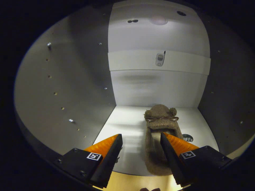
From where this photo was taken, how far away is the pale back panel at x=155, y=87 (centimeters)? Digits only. 28.6
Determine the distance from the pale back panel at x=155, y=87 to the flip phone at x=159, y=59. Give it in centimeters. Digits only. 11.3
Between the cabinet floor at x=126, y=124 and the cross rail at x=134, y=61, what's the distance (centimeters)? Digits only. 23.6
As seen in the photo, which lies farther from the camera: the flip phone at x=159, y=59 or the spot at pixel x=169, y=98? spot at pixel x=169, y=98
